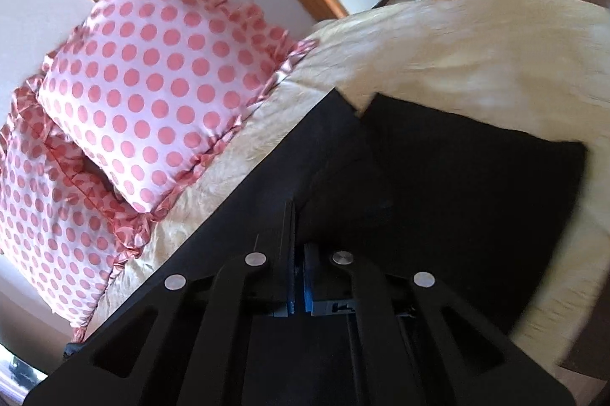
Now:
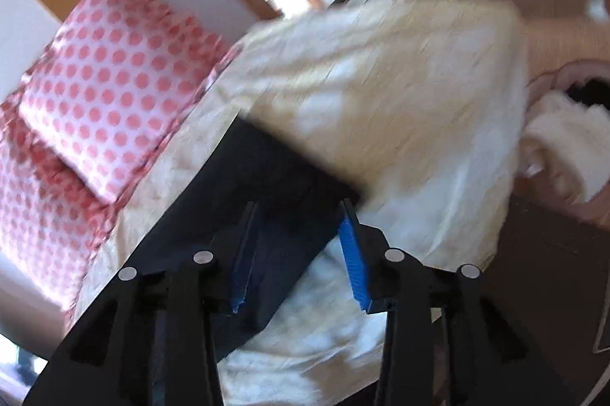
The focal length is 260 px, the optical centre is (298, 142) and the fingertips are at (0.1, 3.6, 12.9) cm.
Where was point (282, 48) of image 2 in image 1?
[391, 36]
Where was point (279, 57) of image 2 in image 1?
[394, 43]
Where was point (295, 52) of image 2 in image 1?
[415, 38]
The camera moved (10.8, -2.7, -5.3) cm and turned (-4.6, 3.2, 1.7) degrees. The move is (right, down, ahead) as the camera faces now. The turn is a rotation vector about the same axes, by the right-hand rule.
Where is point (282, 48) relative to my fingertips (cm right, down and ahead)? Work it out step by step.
In image 1: (391, 36)
Lens distortion: too large to triangulate
Estimated depth: about 31.2 cm
Right of the camera: about -2.1 cm
Down from the camera: about -11.8 cm
Offset = (right, down, depth) - fingertips = (-2.1, -11.8, 31.2) - (0.1, 3.6, 12.9) = (-2.2, -15.4, 18.3) cm
Between the fingers? no
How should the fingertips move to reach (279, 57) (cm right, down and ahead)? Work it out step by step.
In image 1: (394, 43)
Lens distortion: too large to triangulate
Estimated depth: about 30.1 cm
Right of the camera: about -2.3 cm
Down from the camera: about -10.2 cm
Offset = (right, down, depth) - fingertips = (-2.3, -10.2, 30.1) - (0.1, 3.6, 12.9) = (-2.4, -13.8, 17.2) cm
Between the fingers? no
